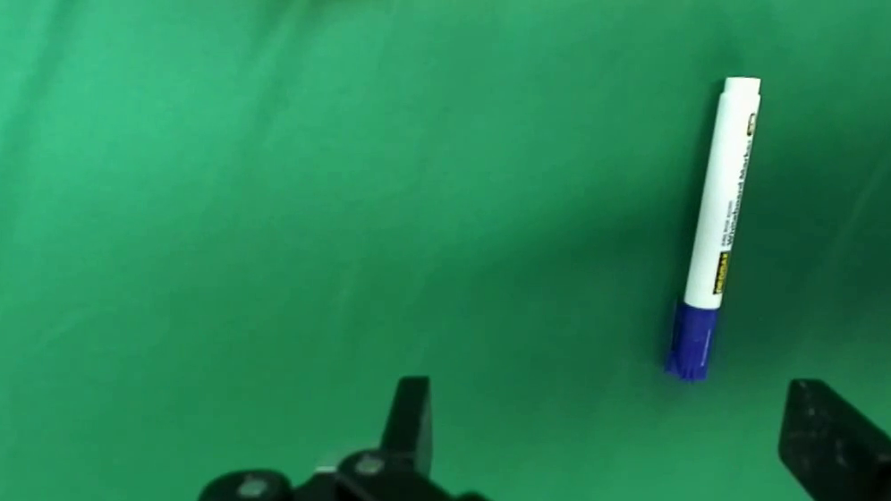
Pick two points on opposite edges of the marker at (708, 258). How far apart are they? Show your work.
Real size ≈ 12.7 cm
Edge pixels: (684, 379), (745, 78)
Apparent size = √((745 − 684)² + (379 − 78)²) = 307 px
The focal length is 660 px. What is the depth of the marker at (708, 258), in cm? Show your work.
Distance = focal length × real size / apparent size = 660 × 12.7 / 307 = 27.3 cm
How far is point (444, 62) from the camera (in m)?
0.256
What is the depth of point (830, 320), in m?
0.301
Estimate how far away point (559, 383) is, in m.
0.310
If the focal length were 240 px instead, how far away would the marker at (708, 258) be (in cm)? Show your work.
Distance = focal length × real size / apparent size = 240 × 12.7 / 307 = 9.9 cm
